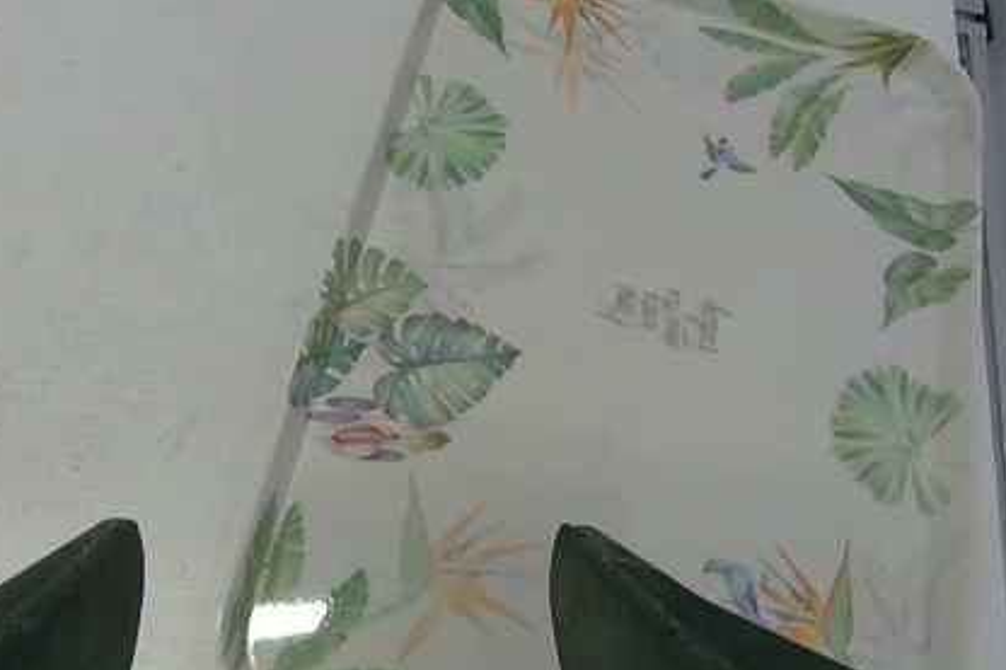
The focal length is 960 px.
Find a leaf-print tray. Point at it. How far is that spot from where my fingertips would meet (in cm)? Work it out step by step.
Where the fingertips would meet: pixel (346, 540), depth ≈ 14.9 cm
Leaf-print tray: pixel (651, 289), depth ≈ 45.8 cm
Forward = object depth - fingertip depth = 45.8 - 14.9 = 30.9 cm
Right of the fingertips ≈ 14.1 cm
Down from the fingertips ≈ -8.2 cm
Straight-line distance = √(forward² + right² + down²) = √(30.9² + 14.1² + (-8.2)²) = 34.9 cm
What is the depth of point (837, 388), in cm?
44.8
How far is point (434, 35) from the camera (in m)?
0.508
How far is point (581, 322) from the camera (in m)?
0.448
